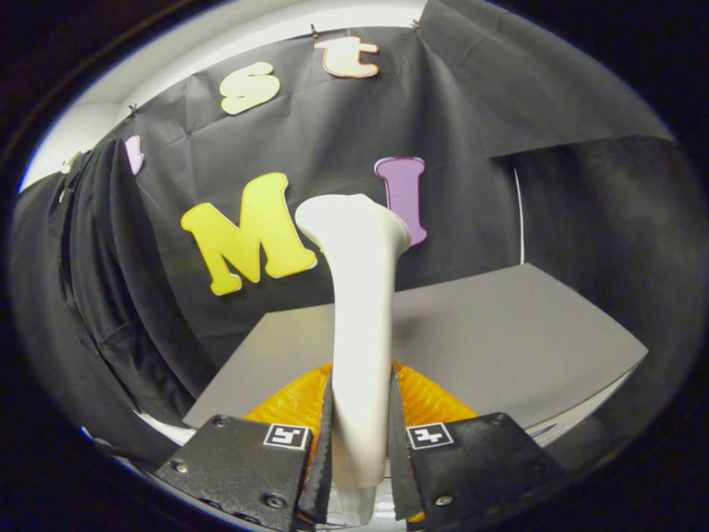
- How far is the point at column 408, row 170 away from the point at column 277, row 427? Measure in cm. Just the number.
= 62.5
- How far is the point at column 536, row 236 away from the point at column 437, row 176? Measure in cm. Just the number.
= 32.4
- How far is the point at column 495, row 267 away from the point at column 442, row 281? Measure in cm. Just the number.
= 16.8
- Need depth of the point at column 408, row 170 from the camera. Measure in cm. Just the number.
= 55.4
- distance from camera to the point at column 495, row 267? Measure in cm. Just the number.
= 59.8
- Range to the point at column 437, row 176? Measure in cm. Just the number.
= 55.1
